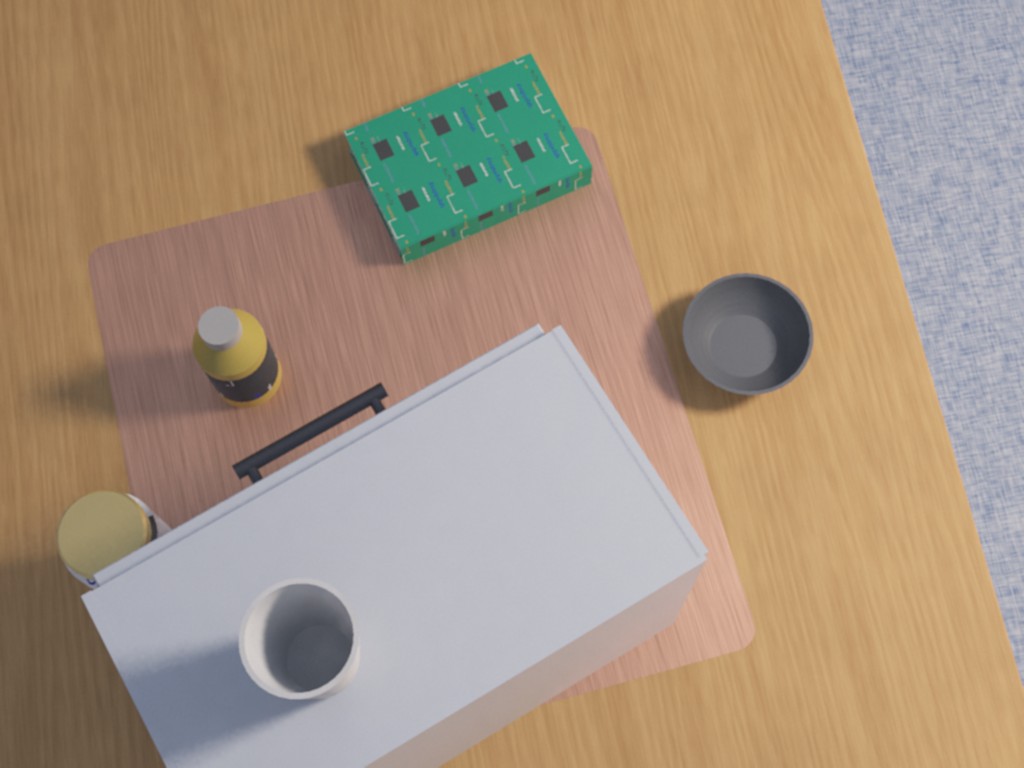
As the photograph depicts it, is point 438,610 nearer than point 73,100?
Yes

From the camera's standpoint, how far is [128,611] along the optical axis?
86.6cm

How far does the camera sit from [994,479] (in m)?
1.882

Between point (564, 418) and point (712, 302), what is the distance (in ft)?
0.987

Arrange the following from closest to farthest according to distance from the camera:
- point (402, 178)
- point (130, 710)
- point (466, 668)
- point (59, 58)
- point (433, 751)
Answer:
point (466, 668)
point (433, 751)
point (130, 710)
point (402, 178)
point (59, 58)

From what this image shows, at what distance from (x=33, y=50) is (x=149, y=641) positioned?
2.084 ft

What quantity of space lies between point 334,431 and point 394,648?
32.2cm

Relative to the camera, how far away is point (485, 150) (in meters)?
1.188

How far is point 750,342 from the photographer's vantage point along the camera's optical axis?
116.0cm

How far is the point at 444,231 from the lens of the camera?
3.833 ft

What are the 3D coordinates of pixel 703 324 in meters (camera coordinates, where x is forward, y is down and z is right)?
(1.158, -0.048, 0.154)

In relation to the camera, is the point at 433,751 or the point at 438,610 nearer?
the point at 438,610

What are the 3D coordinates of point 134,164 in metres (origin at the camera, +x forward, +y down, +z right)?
(1.226, -0.187, -0.321)

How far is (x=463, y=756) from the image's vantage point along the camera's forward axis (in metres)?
1.064

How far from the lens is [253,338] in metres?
1.079

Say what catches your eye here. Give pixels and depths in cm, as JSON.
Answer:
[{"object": "cup", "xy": [300, 640], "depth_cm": 85.4}, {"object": "book", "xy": [468, 158], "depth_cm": 118.6}]

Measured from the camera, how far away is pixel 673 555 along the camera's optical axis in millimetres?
871

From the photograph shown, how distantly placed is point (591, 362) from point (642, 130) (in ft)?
0.704
